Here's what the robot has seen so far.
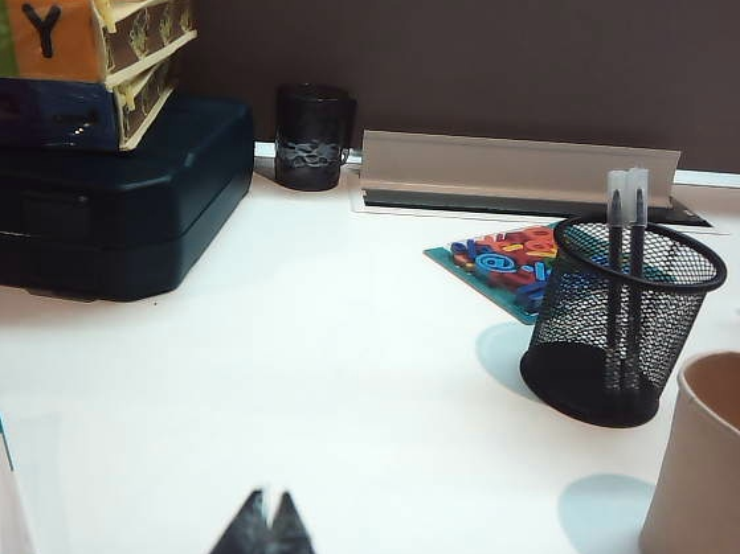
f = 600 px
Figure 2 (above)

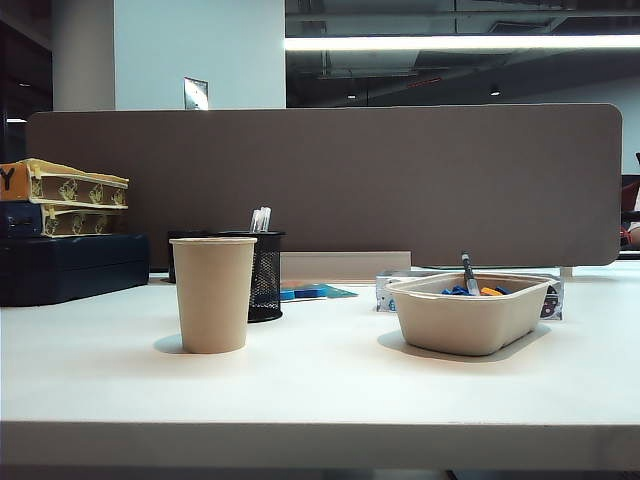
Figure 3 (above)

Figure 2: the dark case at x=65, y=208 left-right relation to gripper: Left.
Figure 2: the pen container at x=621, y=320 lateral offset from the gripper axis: Right: 17 cm.
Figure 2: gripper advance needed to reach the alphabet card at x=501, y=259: 39 cm.
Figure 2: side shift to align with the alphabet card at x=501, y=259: Right: 15 cm.
